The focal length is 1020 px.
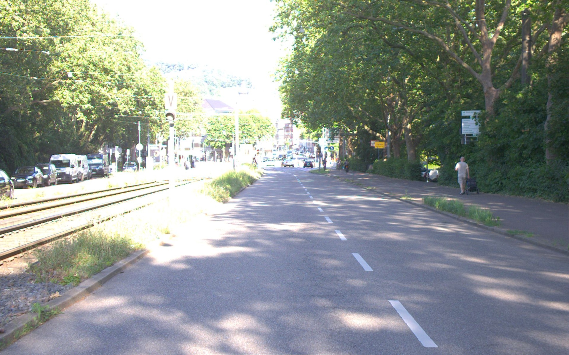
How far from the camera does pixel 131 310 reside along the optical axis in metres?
10.7

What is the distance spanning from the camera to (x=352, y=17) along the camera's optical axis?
1808 inches

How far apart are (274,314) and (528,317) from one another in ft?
8.69

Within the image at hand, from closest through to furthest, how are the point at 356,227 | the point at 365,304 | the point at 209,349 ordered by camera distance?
1. the point at 209,349
2. the point at 365,304
3. the point at 356,227

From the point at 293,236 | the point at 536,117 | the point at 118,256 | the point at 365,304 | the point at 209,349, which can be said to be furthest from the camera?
the point at 536,117

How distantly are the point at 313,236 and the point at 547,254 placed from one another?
5.37 m

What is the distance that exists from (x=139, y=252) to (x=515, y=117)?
86.5ft

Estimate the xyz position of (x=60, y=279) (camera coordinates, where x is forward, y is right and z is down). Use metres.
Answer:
(12.84, -2.81, 1.33)

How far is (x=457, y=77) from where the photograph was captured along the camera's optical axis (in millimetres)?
59161

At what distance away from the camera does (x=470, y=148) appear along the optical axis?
174 feet

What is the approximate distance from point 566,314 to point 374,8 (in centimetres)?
3614

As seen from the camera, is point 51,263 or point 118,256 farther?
point 118,256

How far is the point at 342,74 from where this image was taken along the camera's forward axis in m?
67.9

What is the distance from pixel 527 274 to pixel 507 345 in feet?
20.2

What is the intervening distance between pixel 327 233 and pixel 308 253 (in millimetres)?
5217

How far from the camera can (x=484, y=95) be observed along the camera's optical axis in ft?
168

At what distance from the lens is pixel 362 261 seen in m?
16.3

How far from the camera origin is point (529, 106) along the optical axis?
38.9 metres

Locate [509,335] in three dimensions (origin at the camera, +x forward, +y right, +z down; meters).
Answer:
(9.45, 2.11, 1.50)

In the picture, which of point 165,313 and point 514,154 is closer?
point 165,313

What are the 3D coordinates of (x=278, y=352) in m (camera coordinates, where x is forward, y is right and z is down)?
(8.39, -0.04, 1.47)

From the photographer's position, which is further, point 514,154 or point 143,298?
point 514,154

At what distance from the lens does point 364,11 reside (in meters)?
46.0
